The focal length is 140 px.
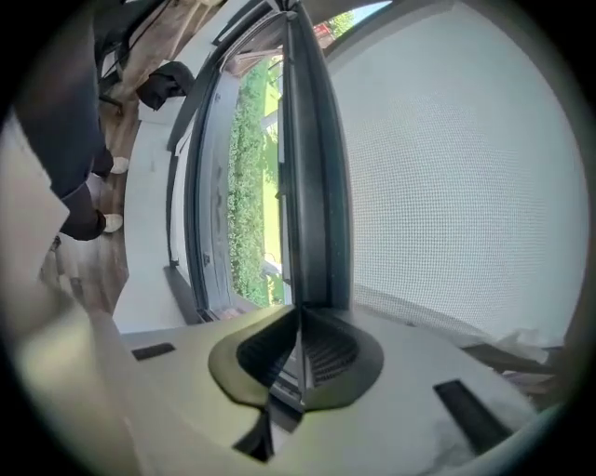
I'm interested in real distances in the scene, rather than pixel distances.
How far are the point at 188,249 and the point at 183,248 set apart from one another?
2.053 ft

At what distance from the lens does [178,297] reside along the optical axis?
0.430m

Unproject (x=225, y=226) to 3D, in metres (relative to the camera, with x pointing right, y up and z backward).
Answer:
(-0.211, 0.023, -0.383)

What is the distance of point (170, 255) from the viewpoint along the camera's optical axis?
812 mm

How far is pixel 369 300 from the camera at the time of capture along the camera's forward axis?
28.5cm

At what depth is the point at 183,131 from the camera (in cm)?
63.2

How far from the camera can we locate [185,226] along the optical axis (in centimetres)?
27.9

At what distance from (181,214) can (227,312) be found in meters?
0.736

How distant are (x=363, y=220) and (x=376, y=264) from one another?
0.331 ft

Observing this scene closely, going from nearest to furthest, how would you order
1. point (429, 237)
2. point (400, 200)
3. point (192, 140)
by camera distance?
point (429, 237)
point (400, 200)
point (192, 140)

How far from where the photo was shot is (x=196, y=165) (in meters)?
0.282

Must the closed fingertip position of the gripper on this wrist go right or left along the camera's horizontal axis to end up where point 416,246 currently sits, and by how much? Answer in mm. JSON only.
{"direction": "right", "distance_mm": 221}

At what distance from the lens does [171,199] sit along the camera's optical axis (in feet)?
2.656

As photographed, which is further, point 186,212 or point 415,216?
point 186,212

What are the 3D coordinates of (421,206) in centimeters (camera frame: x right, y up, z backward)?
(21.7, 4.9, -20.1)

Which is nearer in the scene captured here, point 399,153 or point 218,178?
point 399,153

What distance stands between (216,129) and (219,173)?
0.132 meters

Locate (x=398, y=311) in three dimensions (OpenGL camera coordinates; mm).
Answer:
(199, -155, -226)

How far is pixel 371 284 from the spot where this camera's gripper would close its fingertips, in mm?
255

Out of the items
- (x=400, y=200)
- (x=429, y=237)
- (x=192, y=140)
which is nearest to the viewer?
(x=429, y=237)

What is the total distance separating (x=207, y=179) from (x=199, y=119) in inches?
7.20

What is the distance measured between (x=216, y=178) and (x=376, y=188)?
1.367 feet

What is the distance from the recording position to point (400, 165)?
221 mm

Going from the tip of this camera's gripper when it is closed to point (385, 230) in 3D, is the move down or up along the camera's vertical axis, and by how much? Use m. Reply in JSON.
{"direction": "up", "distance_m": 0.062}

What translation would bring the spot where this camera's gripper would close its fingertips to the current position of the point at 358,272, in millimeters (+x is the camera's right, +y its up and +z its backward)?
(149, -39, -209)

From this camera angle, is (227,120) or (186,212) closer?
(186,212)

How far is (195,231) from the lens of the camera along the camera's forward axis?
0.954ft
